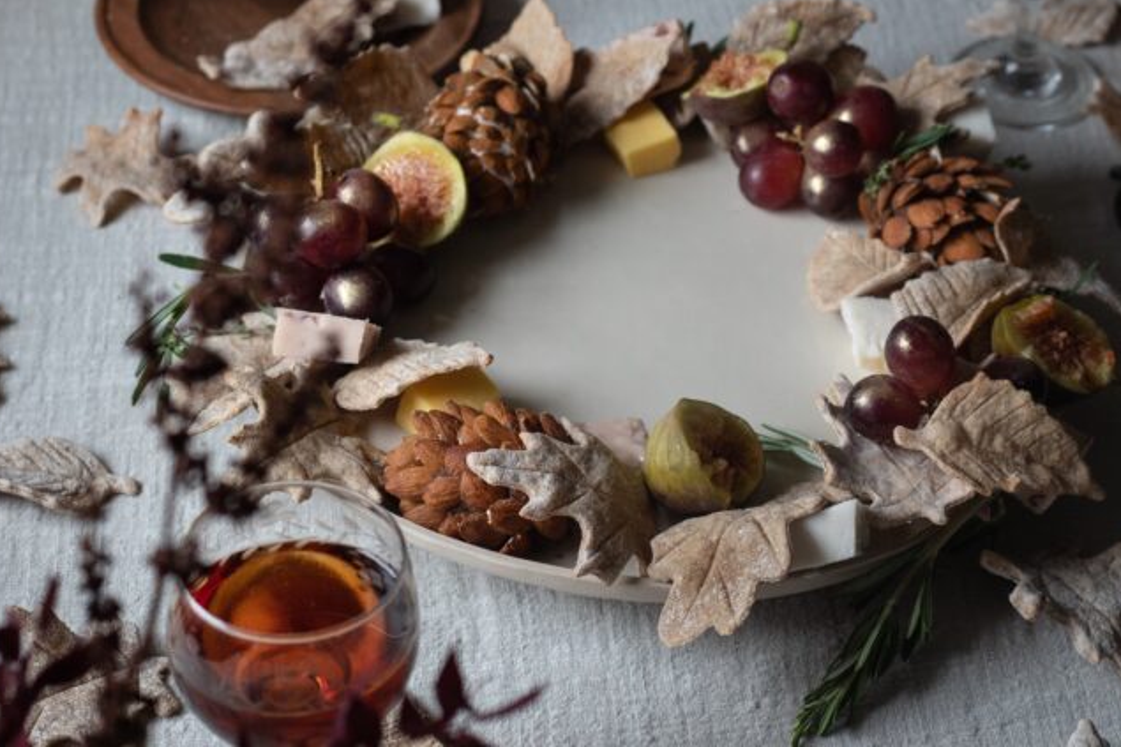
In camera coordinates, the fresh fig half at (x=1056, y=343) has a depth of ninety-four centimetres.
In camera coordinates, point (x=39, y=530) has a depth of ninety-two centimetres.
In camera coordinates, the leaf-shaped cracker at (x=311, y=30) has a depth of one hundred twelve centimetres.
In camera coordinates, point (x=493, y=535) has a depth of eighty-seven centimetres.
In camera coordinates, point (x=341, y=131) has a depth of one hundred two centimetres.
In camera coordinates, point (x=281, y=341) has a depth of ninety-three centimetres.
Measured point to point, the leaf-shaped cracker at (x=311, y=30) and point (x=493, y=535) are thirty-two centimetres apart.
